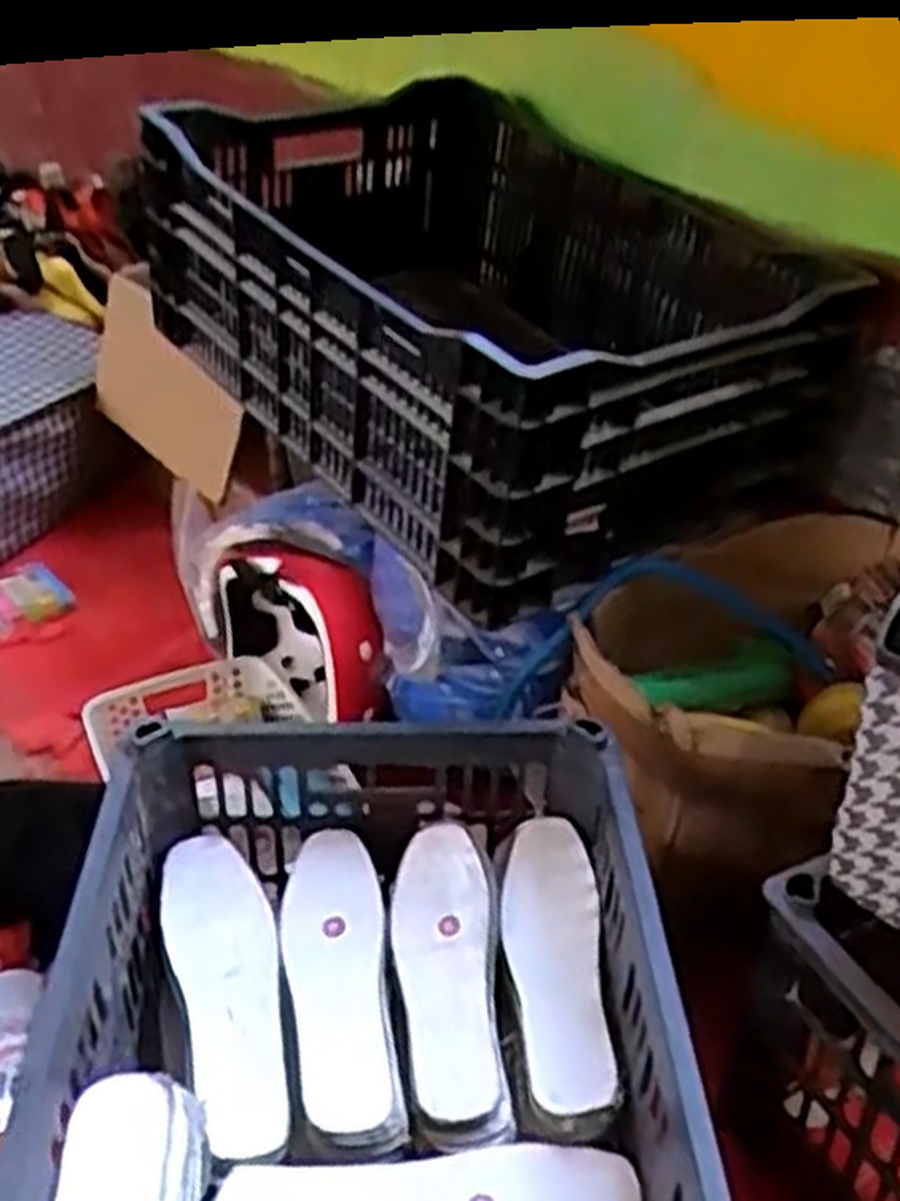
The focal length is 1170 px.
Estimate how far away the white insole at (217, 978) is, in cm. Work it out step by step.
Endpoints: (203, 834), (257, 1160)
Real span ≈ 21.6 cm
Span in pixels = √((257 - 203)² + (1160 - 834)²) = 330 px
Depth = focal length × real span / span in pixels = 1170 × 21.6 / 330 = 76.6 cm
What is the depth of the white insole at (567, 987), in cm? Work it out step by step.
Endpoints: (537, 816), (571, 1122)
Real span ≈ 20.4 cm
Span in pixels = √((571 - 537)² + (1122 - 816)²) = 308 px
Depth = focal length × real span / span in pixels = 1170 × 20.4 / 308 = 77.5 cm
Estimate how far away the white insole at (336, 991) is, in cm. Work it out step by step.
Endpoints: (321, 830), (356, 1147)
Real span ≈ 20.9 cm
Span in pixels = √((356 - 321)² + (1147 - 830)²) = 319 px
Depth = focal length × real span / span in pixels = 1170 × 20.9 / 319 = 76.7 cm
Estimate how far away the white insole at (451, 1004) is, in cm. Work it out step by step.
Endpoints: (436, 823), (461, 1147)
Real span ≈ 21.2 cm
Span in pixels = √((461 - 436)² + (1147 - 823)²) = 325 px
Depth = focal length × real span / span in pixels = 1170 × 21.2 / 325 = 76.3 cm
